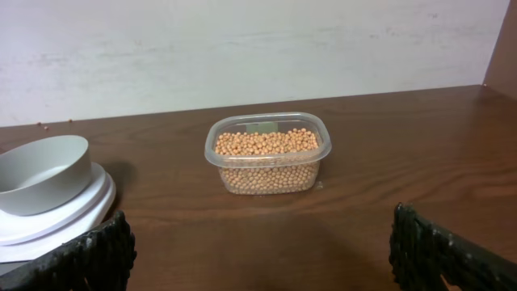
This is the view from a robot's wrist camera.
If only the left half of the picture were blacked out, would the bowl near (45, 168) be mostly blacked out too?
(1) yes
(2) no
1
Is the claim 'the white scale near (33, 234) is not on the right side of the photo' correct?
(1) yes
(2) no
1
